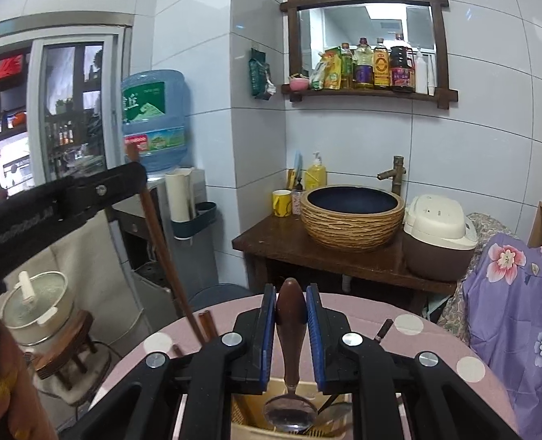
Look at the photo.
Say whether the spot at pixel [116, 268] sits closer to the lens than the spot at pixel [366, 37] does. No.
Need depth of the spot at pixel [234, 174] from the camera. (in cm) 92.2
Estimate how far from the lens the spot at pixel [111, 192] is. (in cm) 10.5
